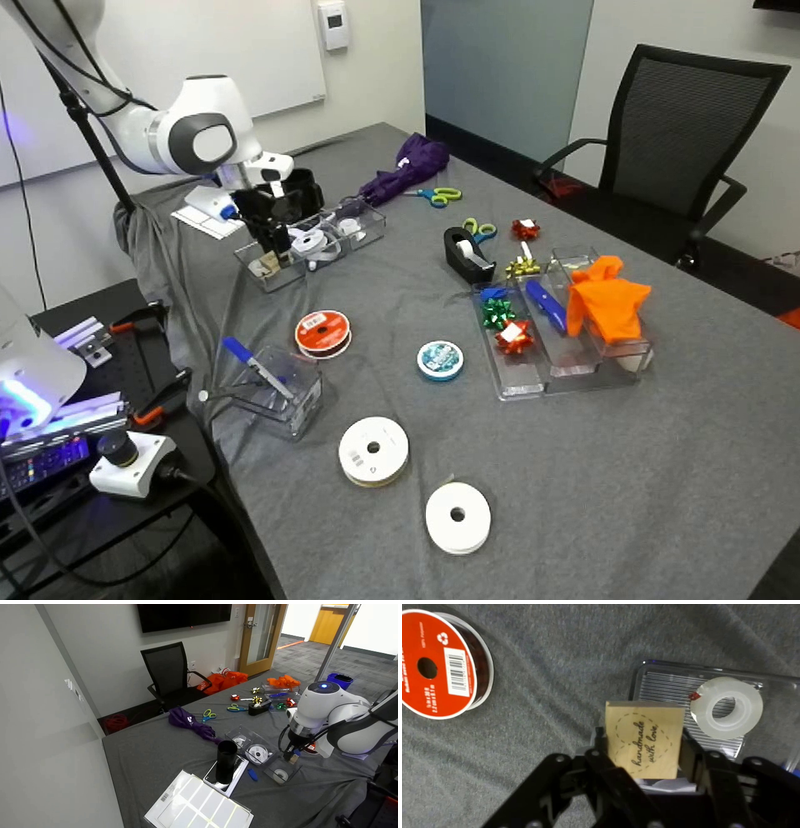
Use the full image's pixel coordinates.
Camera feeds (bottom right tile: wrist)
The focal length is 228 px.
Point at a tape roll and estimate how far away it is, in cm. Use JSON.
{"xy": [747, 704], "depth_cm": 20.9}
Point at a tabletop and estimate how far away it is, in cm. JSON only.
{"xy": [532, 738], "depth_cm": 25.6}
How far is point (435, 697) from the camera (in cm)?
22.5
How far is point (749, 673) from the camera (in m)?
0.204
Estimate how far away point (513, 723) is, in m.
0.252
